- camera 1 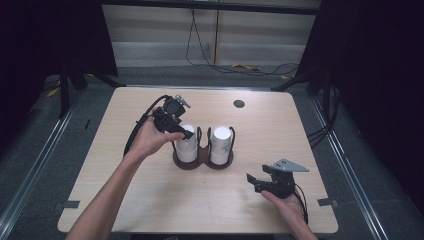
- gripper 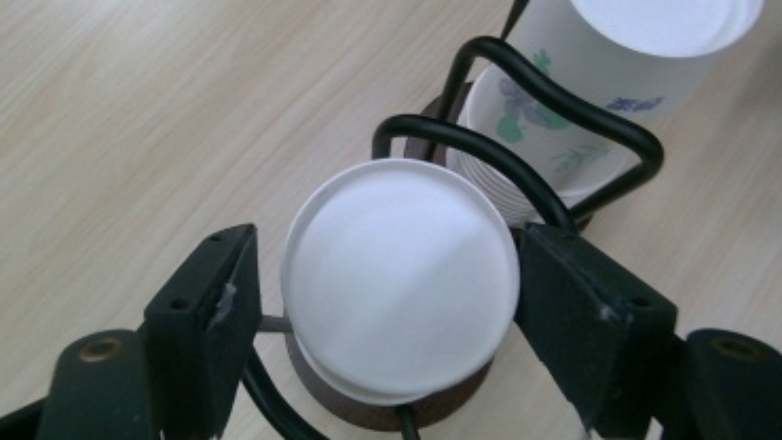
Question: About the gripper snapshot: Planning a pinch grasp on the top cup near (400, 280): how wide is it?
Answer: about 5.0 centimetres

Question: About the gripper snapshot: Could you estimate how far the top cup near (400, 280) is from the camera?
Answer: about 9.0 centimetres

